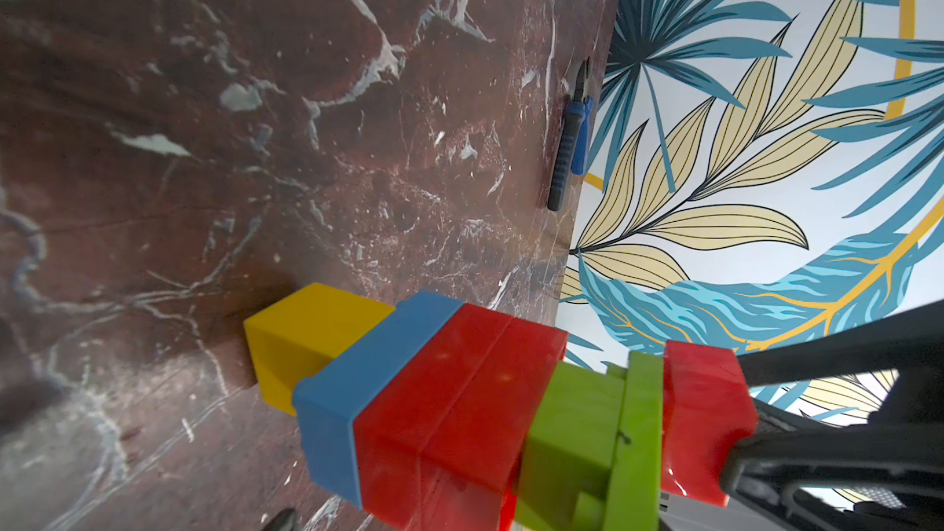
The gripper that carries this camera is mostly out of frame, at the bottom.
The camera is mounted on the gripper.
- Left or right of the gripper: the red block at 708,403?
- Right
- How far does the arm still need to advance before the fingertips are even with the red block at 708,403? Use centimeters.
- 1.9cm
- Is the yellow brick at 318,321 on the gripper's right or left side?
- Left
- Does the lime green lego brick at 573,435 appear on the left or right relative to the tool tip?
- Right
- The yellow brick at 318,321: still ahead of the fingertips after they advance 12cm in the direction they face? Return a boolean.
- False
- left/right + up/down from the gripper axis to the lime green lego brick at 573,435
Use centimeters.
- Right by 2.6cm / up by 2.1cm
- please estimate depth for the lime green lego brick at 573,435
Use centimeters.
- 9.1cm
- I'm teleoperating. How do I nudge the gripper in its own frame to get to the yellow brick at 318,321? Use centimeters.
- Left by 4.8cm / up by 2.4cm / forward by 5.1cm
